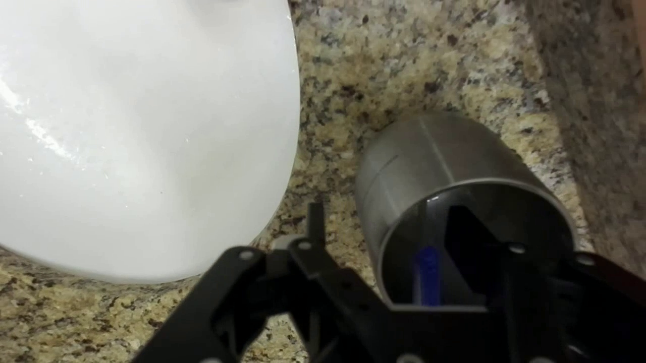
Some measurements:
Question: What's nearer the camera in this picture, point 269,245 or point 566,62?
Answer: point 566,62

Question: What is the direct line distance between point 286,340 and point 97,281? In cm, please. Just the number.
Answer: 17.3

Question: Is point 401,49 at a shallower depth than point 286,340? Answer yes or no.
Answer: yes

Question: Need the farther of point 97,281 and point 266,173 from the camera.
Answer: point 97,281

Question: Q: distance between point 266,173 and point 269,245? In cm, please. Just the number.
Answer: 5.5

Question: From where this photo was taken, how far away is point 196,37? In cm, please. Just the number.
Answer: 23.6

Question: Q: distance between point 401,49 and point 196,37? In cm, please. Just the number.
Answer: 12.9

